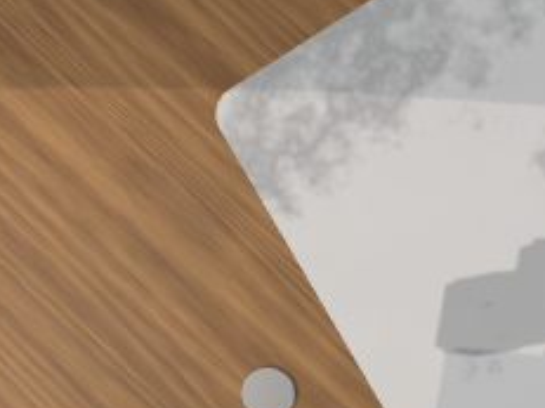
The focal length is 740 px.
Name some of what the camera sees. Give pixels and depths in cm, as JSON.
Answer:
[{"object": "coin", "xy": [267, 392], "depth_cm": 25.3}]

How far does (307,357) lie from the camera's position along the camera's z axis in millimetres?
254

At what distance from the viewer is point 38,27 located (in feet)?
0.865

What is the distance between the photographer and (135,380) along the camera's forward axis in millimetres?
260

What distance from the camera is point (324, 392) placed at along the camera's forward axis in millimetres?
253

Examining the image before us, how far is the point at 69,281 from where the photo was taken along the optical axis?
0.862 ft

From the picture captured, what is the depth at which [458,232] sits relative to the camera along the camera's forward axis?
0.811ft
